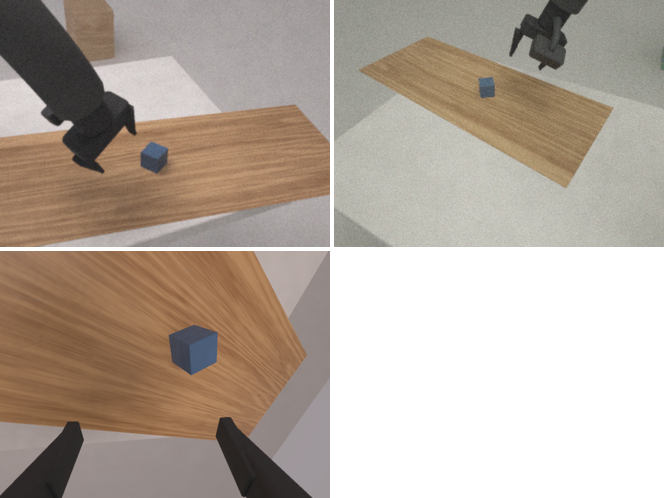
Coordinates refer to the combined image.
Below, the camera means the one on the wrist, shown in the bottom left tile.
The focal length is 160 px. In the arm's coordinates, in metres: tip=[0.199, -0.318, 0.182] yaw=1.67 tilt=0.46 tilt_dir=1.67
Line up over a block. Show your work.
Block: pixel (194, 348)
Going straight down, the gripper lands at: (106, 360)
Error right in the image ≈ 0.078 m
Error up in the image ≈ 0.010 m
Image right, in the arm's axes = (cos(yaw), sin(yaw)) = (cos(1.67), sin(1.67)) = (-0.099, 0.995)
Image up, in the arm's axes = (-sin(yaw), cos(yaw)) = (-0.995, -0.099)
Move = error right · image right + error up · image up = 0.078 · (-0.099, 0.995) + 0.010 · (-0.995, -0.099) = (-0.018, 0.077) m
Goal = tip + move = (0.199, -0.318) + (-0.018, 0.077) = (0.181, -0.241) m
Distance to move = √((-0.018)² + 0.077²) = 0.079 m
Lined up to begin with (within 0.02 m)? 0.079 ≥ 0.02, so no
